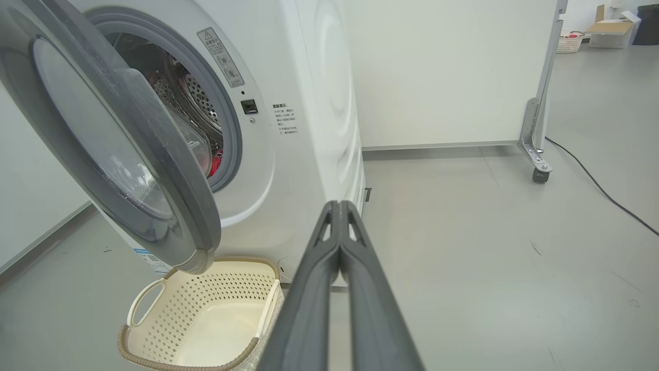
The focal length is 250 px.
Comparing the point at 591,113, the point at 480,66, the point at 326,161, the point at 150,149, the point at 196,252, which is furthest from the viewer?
the point at 591,113

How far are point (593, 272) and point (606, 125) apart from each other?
69.5 centimetres

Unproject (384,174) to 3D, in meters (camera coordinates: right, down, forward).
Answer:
(0.190, -0.024, 0.850)

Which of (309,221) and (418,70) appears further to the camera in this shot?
(418,70)

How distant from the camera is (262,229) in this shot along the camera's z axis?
44.7 centimetres

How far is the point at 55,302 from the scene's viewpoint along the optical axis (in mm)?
639

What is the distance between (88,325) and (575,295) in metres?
1.008

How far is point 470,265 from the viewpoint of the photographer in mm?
518

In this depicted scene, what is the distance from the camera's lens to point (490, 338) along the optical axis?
400 mm

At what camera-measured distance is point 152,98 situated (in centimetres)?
20.0

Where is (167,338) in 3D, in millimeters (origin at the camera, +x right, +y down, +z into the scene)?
(-295, 289, 458)

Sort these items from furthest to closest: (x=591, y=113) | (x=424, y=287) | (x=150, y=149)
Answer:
1. (x=591, y=113)
2. (x=424, y=287)
3. (x=150, y=149)

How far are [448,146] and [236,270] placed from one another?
73.8 cm

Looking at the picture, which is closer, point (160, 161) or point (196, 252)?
point (160, 161)

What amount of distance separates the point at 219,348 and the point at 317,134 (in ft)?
1.448

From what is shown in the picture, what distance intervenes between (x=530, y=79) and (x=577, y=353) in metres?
0.668

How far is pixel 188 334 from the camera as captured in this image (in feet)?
1.636

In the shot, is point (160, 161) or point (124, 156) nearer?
point (160, 161)

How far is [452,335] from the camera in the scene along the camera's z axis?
0.417 meters

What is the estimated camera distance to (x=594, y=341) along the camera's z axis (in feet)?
1.184

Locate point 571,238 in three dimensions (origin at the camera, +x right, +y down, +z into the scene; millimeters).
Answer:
(516, 121, 518)

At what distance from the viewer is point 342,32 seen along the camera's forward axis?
494 millimetres

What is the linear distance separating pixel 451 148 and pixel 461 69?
0.281 meters
